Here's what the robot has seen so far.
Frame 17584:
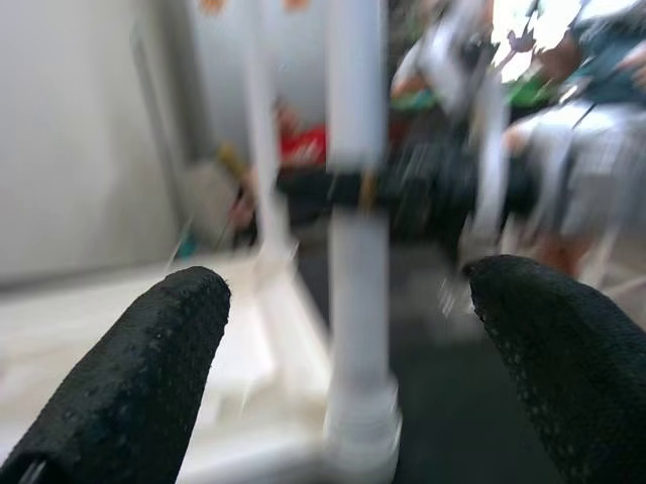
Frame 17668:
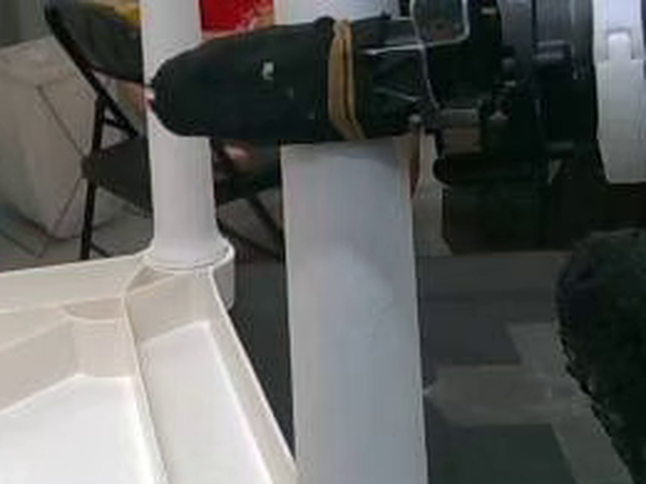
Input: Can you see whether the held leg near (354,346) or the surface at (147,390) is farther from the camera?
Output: The surface at (147,390)
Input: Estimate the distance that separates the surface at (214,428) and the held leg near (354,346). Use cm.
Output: Approximately 20.3cm
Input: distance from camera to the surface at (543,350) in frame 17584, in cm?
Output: Approximately 7.5cm
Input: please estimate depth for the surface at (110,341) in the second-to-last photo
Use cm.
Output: Approximately 6.6cm
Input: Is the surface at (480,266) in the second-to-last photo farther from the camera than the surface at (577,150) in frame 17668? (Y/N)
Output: N
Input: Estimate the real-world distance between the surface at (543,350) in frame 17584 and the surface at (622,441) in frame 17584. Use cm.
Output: Approximately 1.9cm
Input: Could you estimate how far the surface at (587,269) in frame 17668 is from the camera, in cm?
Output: Approximately 10.3cm
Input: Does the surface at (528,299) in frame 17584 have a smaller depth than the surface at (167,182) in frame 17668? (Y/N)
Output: Y
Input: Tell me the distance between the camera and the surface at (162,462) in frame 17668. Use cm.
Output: Approximately 42.8cm
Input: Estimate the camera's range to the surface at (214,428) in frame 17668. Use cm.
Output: Approximately 45.4cm
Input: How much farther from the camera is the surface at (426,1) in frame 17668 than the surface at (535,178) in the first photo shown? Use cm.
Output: 3.1cm
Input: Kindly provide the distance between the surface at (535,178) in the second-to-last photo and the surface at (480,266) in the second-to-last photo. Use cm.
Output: Approximately 12.9cm
